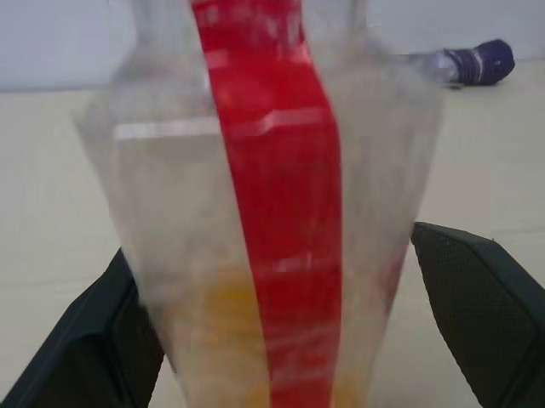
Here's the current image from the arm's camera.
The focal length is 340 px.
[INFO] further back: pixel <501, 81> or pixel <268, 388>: pixel <501, 81>
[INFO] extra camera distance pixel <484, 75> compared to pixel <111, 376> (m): 0.364
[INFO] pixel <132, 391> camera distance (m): 0.065
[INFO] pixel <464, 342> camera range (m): 0.074
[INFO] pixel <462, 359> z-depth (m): 0.075
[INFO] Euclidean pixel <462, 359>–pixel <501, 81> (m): 0.514
